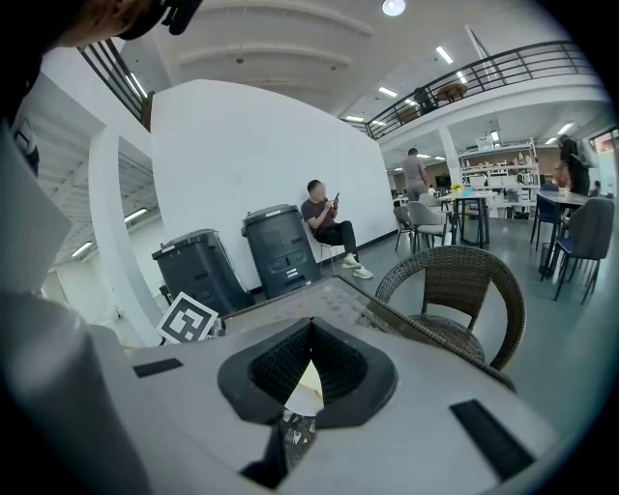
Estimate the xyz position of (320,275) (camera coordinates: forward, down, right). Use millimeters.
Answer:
(1534, 305, 97)

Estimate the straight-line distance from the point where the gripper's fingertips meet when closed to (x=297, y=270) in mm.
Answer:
1277

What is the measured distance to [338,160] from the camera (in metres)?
2.24

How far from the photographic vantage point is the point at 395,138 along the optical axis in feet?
11.52

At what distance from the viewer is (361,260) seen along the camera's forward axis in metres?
2.18

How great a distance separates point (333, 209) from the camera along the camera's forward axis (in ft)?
6.27

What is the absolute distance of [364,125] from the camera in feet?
14.60

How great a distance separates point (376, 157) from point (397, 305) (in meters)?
2.83

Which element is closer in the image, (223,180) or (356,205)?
(223,180)

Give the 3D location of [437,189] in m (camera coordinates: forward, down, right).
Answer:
(5.291, -2.671, 5.857)

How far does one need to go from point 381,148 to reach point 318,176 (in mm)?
3764

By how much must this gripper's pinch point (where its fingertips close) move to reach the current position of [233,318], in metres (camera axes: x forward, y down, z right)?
(0.356, 0.209, -0.275)

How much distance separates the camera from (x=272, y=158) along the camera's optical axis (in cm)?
182.6

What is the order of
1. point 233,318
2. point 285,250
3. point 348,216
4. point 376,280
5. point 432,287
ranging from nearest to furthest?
point 233,318 < point 432,287 < point 285,250 < point 376,280 < point 348,216

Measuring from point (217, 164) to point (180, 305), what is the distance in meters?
2.10

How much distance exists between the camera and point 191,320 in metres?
0.15

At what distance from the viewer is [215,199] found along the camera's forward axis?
1627mm

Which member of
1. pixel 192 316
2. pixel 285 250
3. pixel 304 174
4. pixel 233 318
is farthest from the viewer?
pixel 304 174

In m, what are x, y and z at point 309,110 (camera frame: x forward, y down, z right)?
(1.938, -2.287, -0.026)

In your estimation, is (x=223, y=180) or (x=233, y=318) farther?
(x=223, y=180)

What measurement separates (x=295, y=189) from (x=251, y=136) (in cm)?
98.1

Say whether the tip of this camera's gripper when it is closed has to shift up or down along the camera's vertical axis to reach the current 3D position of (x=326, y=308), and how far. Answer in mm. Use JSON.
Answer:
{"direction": "down", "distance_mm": 143}

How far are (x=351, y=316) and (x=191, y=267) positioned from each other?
1.23 metres

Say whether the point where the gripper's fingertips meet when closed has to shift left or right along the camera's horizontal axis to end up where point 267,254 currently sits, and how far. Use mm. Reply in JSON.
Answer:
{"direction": "left", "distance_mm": 387}

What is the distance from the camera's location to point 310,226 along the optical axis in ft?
6.22

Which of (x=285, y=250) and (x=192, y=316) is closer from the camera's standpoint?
(x=192, y=316)

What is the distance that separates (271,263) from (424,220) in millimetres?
1629
